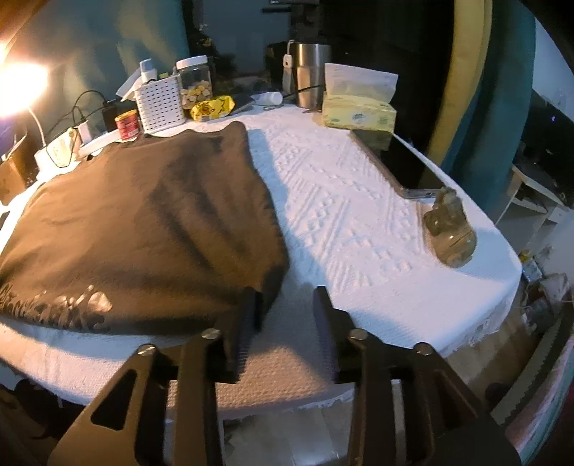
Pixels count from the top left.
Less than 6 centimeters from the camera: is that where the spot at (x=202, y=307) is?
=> no
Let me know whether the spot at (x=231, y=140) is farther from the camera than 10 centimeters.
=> yes
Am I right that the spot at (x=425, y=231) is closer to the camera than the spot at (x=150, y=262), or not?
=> no
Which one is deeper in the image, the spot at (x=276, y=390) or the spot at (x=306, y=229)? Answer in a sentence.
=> Comparing the spot at (x=276, y=390) and the spot at (x=306, y=229), the more distant object is the spot at (x=306, y=229).
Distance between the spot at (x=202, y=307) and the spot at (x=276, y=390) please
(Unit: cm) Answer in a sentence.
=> Going straight from the spot at (x=202, y=307) to the spot at (x=276, y=390) covers 6.4 centimeters.
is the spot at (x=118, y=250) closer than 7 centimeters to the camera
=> no
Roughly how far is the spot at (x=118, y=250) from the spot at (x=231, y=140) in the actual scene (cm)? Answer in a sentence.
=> Between the spot at (x=118, y=250) and the spot at (x=231, y=140), the distance is 20.3 centimeters.
